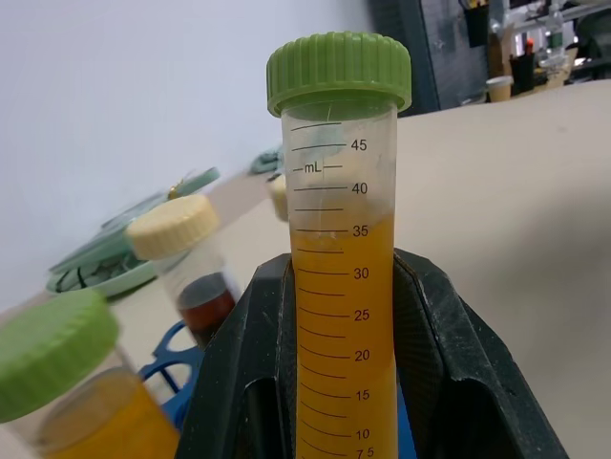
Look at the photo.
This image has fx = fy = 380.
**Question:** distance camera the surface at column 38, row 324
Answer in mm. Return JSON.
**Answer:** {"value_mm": 93}

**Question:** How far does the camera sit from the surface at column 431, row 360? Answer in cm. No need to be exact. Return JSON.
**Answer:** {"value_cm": 6}

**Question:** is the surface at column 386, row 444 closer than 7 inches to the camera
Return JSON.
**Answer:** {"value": true}

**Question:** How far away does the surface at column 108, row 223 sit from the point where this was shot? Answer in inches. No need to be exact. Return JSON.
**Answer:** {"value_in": 21}

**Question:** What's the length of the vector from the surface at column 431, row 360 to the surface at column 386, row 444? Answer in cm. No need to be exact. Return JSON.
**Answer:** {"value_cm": 5}

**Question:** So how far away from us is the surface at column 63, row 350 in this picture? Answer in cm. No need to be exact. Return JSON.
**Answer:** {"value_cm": 8}

